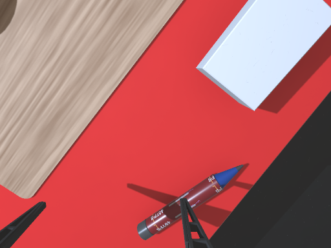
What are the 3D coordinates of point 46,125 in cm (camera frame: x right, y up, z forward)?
(-11.2, -0.2, 20.4)

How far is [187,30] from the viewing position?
0.18m

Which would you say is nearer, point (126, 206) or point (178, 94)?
point (178, 94)

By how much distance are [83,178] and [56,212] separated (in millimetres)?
52

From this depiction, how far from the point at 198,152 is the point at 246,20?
4.75 inches

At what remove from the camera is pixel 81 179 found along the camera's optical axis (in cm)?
22.1

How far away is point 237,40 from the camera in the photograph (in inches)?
5.91

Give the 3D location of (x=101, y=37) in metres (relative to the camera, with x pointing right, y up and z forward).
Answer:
(-0.054, 0.074, 0.183)

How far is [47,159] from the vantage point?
0.698 ft

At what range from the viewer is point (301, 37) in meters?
0.15

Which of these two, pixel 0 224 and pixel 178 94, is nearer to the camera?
pixel 178 94

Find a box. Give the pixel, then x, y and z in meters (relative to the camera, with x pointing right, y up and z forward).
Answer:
[263,46], at (0.069, 0.054, 0.151)

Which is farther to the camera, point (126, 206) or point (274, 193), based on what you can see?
point (274, 193)

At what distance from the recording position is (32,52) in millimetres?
187

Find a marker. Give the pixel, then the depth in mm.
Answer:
(193, 198), 207 mm

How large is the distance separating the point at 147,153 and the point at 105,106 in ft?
0.20

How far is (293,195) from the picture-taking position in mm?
1075

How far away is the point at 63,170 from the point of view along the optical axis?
21.8 centimetres

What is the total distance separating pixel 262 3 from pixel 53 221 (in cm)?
27.9
